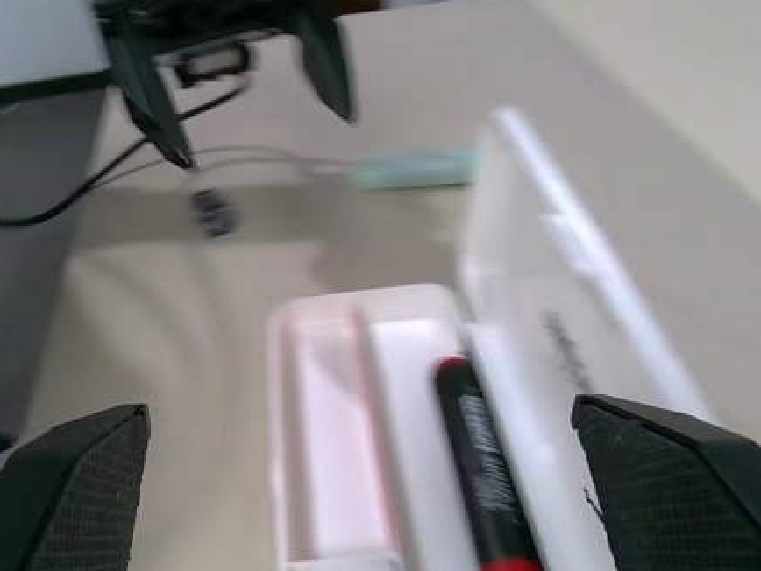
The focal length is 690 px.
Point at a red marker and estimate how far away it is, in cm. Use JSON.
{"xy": [491, 533], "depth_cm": 22.2}
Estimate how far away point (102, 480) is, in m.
0.08
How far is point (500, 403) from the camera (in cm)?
26.8
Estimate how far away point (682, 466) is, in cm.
7.4
